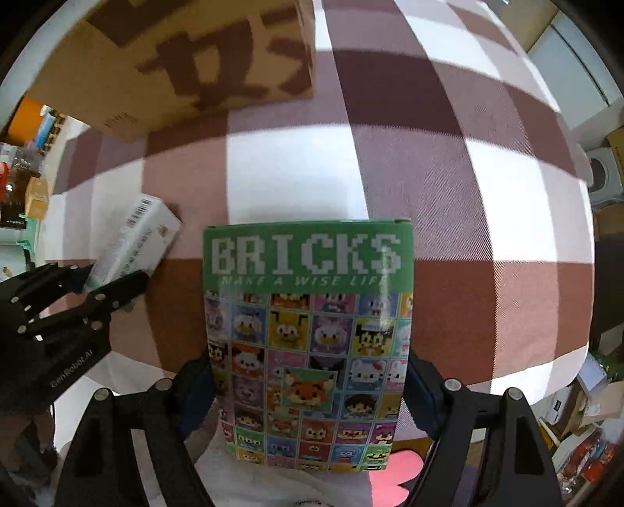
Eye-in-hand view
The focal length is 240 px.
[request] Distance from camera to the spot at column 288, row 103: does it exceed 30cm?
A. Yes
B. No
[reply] B.
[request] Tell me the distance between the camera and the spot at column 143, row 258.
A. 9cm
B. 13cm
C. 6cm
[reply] B.
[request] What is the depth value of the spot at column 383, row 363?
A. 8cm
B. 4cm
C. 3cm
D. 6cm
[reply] A.
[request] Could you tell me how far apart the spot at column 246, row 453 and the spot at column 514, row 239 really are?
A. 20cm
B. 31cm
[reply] A.
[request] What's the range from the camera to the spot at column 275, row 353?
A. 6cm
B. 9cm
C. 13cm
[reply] B.
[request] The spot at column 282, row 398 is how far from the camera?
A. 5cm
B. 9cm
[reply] B.
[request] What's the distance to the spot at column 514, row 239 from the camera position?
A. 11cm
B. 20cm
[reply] A.
